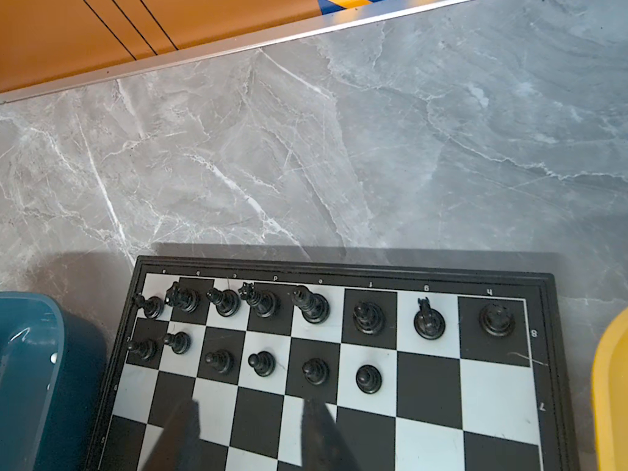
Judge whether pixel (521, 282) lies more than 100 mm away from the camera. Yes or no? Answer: yes
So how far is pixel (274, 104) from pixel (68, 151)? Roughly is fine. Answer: Around 29 cm.
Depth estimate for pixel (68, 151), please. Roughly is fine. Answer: About 48 cm.
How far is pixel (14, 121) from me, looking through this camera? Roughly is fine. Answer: 54 cm or so.
